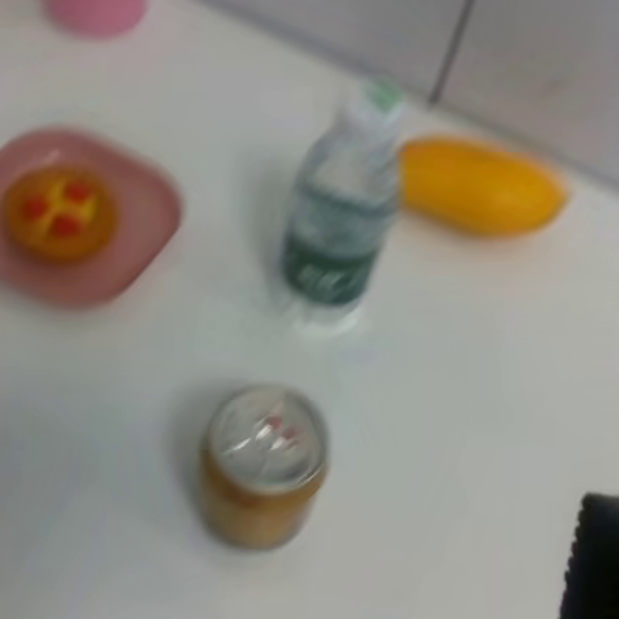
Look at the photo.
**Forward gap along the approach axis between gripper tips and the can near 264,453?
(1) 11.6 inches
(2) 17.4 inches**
(1) 11.6 inches

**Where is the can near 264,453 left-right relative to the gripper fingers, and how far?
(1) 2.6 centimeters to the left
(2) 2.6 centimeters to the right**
(2) 2.6 centimeters to the right

